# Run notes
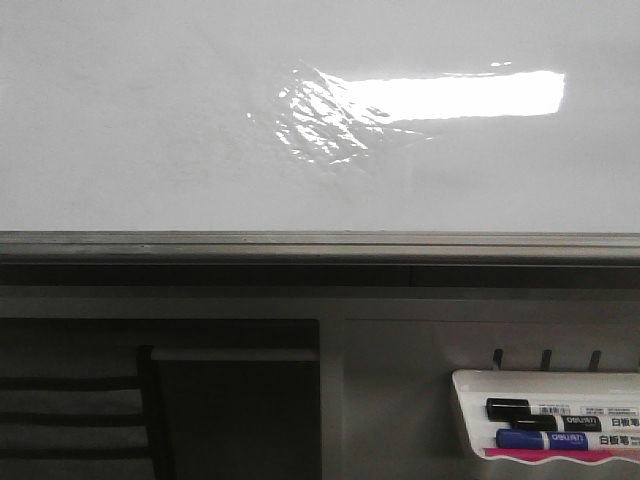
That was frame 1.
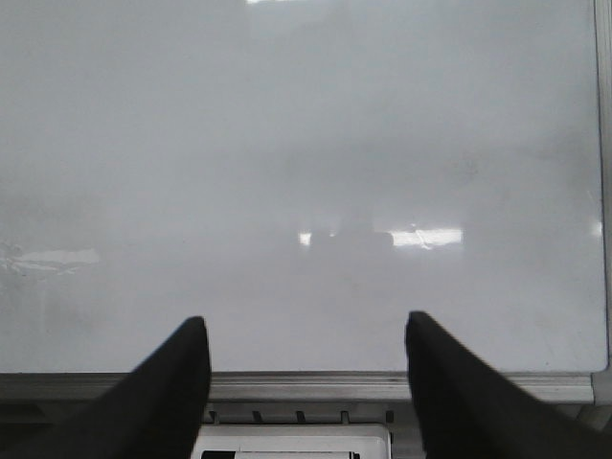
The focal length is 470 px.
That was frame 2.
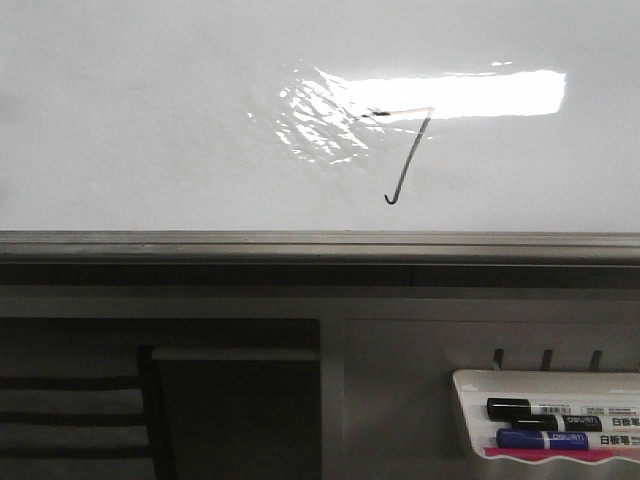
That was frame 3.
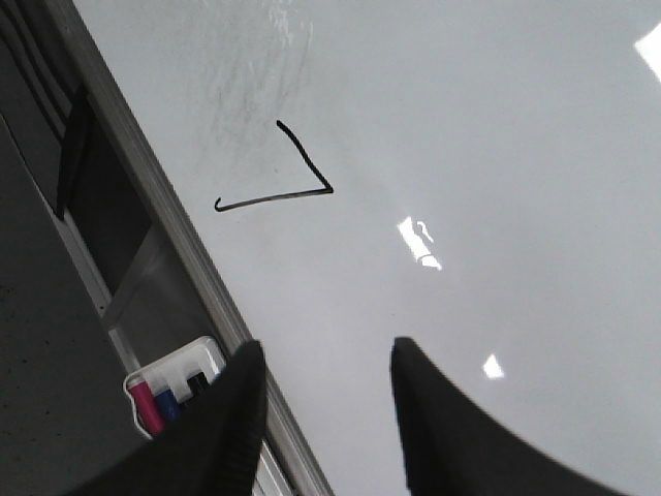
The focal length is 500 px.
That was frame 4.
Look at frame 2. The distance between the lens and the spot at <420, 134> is 30cm.
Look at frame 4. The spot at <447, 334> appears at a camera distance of 30cm.
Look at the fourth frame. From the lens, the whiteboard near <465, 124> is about 29cm away.
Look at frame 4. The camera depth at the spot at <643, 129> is 27cm.
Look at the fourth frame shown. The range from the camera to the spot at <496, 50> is 29cm.
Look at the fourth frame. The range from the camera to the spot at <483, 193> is 29cm.
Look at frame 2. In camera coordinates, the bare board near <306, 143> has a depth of 31cm.
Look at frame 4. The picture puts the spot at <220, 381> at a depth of 9cm.
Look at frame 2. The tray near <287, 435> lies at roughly 44cm from the camera.
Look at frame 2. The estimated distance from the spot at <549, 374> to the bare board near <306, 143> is 21cm.
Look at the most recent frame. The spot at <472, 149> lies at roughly 29cm from the camera.
